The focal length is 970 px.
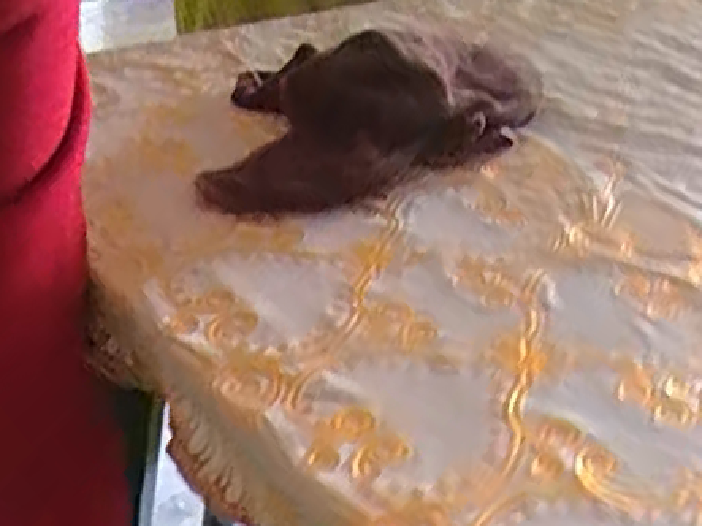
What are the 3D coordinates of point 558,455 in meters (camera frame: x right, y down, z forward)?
(0.057, 0.053, 0.265)

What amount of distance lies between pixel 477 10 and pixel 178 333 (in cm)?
39.4

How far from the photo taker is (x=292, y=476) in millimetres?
255

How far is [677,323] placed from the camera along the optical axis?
0.33 meters

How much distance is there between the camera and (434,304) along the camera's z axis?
1.066 feet

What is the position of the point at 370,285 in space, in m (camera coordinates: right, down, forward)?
(0.006, 0.008, 0.330)

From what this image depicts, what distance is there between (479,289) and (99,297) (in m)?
0.13

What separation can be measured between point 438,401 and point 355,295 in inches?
2.19

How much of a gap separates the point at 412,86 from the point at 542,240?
8.5 cm

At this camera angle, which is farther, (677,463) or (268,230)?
(268,230)

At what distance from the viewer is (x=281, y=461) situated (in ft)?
0.85

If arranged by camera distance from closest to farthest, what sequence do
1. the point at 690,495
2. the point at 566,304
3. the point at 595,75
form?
the point at 690,495 → the point at 566,304 → the point at 595,75

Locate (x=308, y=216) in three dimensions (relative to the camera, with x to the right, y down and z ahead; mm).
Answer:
(-16, -18, 367)

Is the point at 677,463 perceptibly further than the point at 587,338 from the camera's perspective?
No

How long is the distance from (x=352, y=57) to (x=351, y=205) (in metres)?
0.07

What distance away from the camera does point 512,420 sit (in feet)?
0.91

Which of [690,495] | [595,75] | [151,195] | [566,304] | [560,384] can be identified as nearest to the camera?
[690,495]

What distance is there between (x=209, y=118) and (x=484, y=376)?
0.21m

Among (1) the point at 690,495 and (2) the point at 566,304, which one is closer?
(1) the point at 690,495

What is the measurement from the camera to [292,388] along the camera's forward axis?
11.02 inches

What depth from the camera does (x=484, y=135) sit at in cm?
43.4

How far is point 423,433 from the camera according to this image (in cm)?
27.0

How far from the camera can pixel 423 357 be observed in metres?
0.30
